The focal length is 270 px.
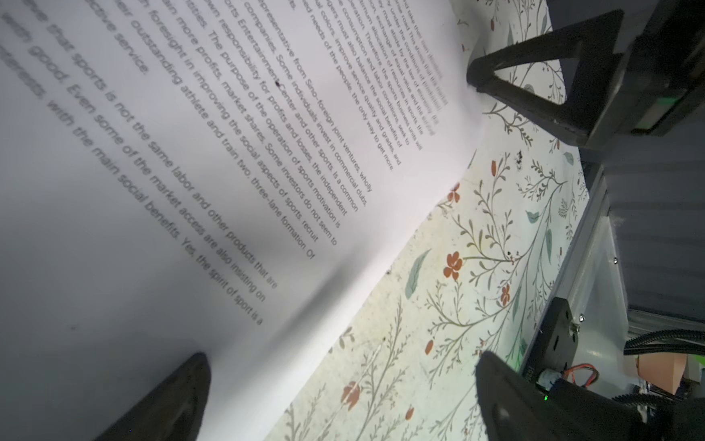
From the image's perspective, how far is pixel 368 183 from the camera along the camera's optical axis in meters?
0.140

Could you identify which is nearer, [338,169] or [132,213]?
[132,213]

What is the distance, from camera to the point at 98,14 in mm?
76

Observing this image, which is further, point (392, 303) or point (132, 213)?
point (392, 303)

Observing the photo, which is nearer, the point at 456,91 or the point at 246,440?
the point at 246,440

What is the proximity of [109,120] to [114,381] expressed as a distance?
75mm

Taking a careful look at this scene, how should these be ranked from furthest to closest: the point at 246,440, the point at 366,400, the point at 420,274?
the point at 420,274
the point at 366,400
the point at 246,440

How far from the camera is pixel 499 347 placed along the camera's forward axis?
0.226 meters

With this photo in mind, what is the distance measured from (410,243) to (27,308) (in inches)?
5.95

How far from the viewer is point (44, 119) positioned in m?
0.070

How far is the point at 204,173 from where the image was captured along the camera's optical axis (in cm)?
9.4

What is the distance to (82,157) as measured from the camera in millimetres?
75

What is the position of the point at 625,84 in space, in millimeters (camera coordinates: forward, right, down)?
(111, 108, -51)

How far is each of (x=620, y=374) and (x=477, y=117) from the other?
1.720 feet

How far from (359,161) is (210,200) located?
71mm

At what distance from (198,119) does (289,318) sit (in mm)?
80

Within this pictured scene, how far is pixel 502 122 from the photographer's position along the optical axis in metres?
0.219

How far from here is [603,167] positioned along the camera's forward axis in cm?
38.9

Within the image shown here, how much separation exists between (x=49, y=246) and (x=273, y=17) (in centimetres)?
10.5

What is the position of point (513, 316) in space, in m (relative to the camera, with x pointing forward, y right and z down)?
(0.238, 0.136, 0.076)

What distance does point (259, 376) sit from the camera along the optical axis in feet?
0.358

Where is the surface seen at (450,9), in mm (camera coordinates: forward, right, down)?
(176, 64, -129)

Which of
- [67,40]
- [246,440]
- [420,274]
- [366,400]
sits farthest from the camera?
[420,274]
